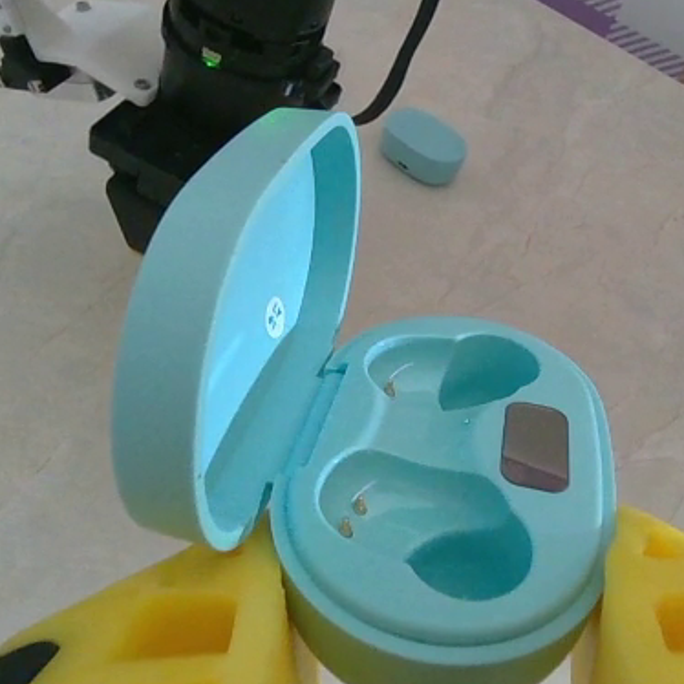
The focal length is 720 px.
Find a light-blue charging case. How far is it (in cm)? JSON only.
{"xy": [395, 551], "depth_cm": 7.8}
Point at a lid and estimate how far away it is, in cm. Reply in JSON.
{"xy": [180, 414], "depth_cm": 6.0}
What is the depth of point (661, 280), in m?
0.479
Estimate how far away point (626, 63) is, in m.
0.665
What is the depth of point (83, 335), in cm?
34.4
